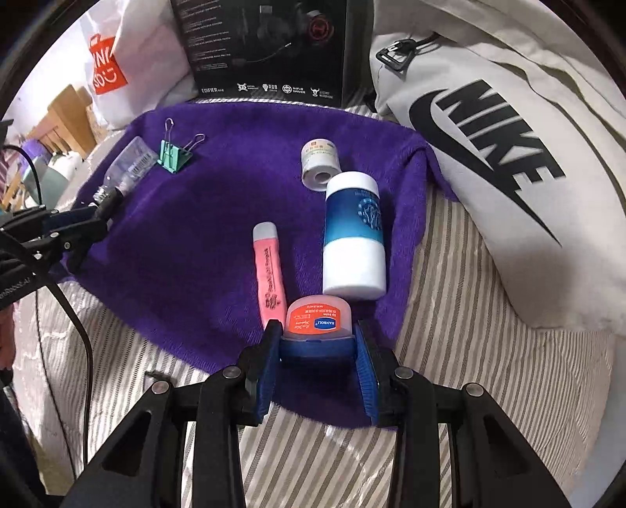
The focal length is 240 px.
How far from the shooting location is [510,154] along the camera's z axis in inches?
3.81

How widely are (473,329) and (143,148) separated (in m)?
0.340

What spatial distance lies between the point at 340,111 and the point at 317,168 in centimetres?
6.6

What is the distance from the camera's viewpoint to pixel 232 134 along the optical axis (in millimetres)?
203

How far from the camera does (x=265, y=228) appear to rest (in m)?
0.154

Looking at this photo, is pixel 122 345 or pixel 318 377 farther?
pixel 122 345

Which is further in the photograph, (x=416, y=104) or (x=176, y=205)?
(x=176, y=205)

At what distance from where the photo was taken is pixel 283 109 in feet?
0.586

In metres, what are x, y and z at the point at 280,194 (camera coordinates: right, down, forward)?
(-0.029, -0.055, 0.178)

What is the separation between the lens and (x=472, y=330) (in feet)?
0.463

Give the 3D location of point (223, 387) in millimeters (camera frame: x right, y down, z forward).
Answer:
(-30, 39, 65)

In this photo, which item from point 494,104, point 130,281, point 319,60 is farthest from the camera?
point 319,60

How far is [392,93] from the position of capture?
0.168 meters

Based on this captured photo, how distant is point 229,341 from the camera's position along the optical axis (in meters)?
0.135

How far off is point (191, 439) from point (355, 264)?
0.161 m

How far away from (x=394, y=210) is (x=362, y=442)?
0.497 feet

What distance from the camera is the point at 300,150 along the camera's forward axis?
19.3 cm
